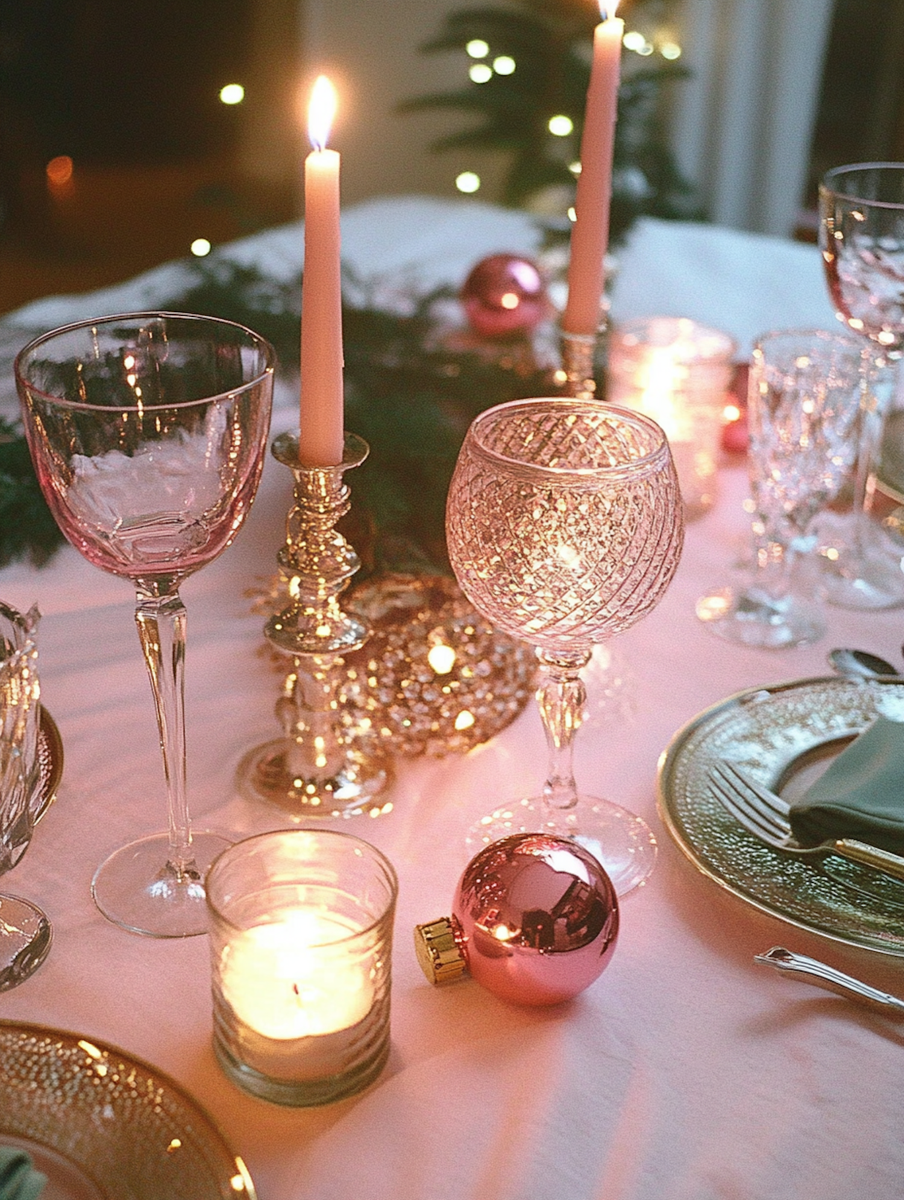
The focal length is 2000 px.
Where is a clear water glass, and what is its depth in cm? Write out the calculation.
Location: (792, 479)
Endpoints: (756, 645), (821, 332)
Span in pixels = sqrt((821 - 756)^2 + (645 - 332)^2) = 320 px
Actual span ≈ 13.8 cm
Distance from the camera = focal length * actual span / span in pixels = 2000 * 13.8 / 320 = 86.2 cm
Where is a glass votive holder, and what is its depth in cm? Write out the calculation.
Location: (301, 964)
Endpoints: (301, 1105), (302, 829)
Span in pixels = sqrt((302 - 301)^2 + (1105 - 829)^2) = 276 px
Actual span ≈ 8.4 cm
Distance from the camera = focal length * actual span / span in pixels = 2000 * 8.4 / 276 = 60.9 cm
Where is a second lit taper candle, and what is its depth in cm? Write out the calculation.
Location: (319, 292)
Endpoints: (319, 464), (323, 76)
Span in pixels = sqrt((323 - 319)^2 + (464 - 76)^2) = 388 px
Actual span ≈ 13.5 cm
Distance from the camera = focal length * actual span / span in pixels = 2000 * 13.5 / 388 = 69.6 cm
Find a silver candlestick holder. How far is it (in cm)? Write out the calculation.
Location: (314, 657)
Endpoints: (297, 437), (311, 815)
Span in pixels = sqrt((311 - 297)^2 + (815 - 437)^2) = 378 px
Actual span ≈ 14.0 cm
Distance from the camera = focal length * actual span / span in pixels = 2000 * 14.0 / 378 = 74.1 cm
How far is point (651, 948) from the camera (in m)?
0.676
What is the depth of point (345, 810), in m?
0.739
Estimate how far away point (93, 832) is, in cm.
72.3
